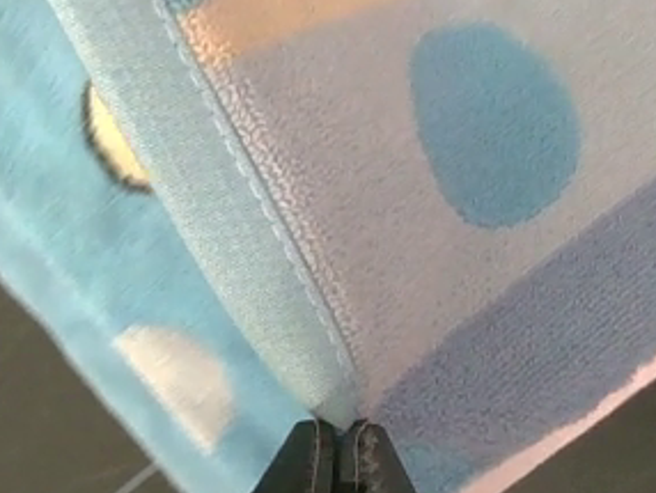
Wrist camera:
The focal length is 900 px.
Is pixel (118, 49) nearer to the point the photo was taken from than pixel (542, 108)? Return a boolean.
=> True
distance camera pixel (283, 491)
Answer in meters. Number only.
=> 0.105
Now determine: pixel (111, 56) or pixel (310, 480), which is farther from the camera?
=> pixel (111, 56)
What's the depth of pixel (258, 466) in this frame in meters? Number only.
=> 0.252
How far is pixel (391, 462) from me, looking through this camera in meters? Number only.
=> 0.118
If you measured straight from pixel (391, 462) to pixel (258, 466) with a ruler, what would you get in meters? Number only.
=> 0.141
